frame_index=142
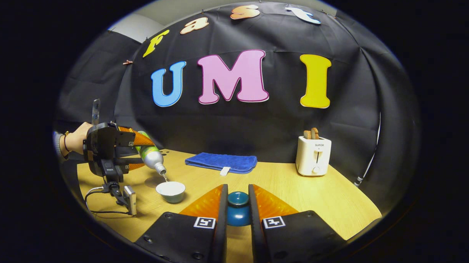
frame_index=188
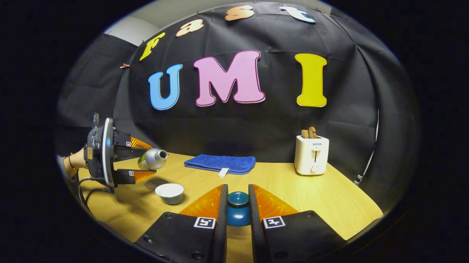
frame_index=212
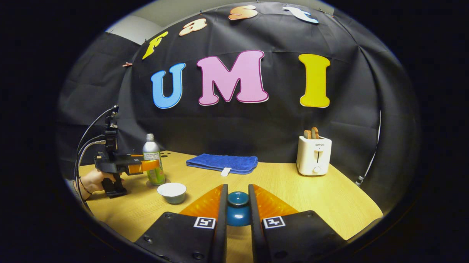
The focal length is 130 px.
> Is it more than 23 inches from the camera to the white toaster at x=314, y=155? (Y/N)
N
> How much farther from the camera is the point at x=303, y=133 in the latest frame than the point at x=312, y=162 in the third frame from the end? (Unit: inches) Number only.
6.7
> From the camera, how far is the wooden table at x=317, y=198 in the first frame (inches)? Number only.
9.6
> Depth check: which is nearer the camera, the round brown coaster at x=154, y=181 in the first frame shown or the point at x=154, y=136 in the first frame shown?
round brown coaster at x=154, y=181 in the first frame shown
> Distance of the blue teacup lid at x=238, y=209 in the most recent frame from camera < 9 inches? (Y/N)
Y
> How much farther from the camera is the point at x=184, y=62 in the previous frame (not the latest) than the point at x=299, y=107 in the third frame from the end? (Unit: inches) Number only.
5.2
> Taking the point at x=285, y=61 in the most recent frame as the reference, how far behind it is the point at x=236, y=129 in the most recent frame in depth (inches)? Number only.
7.8
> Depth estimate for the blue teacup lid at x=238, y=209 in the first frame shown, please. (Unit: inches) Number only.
3.8
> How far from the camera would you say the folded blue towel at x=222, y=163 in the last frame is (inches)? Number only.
24.7
